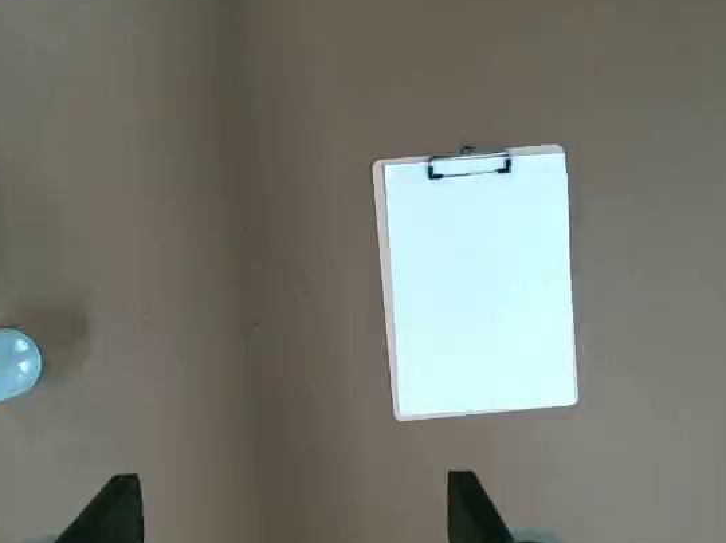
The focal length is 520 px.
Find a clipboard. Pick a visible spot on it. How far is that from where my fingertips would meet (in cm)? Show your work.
Where the fingertips would meet: pixel (299, 475), depth ≈ 15.6 cm
Clipboard: pixel (474, 223), depth ≈ 61.1 cm
Ahead = object depth − fingertip depth = 61.1 − 15.6 = 45.5 cm
Right of the fingertips ≈ 18.1 cm
Down from the fingertips ≈ -13.7 cm
Total distance = √(ahead² + right² + down²) = √(45.5² + 18.1² + (-13.7)²) = 50.8 cm
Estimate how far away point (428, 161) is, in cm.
60.6
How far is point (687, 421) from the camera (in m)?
0.624
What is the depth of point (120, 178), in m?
0.607
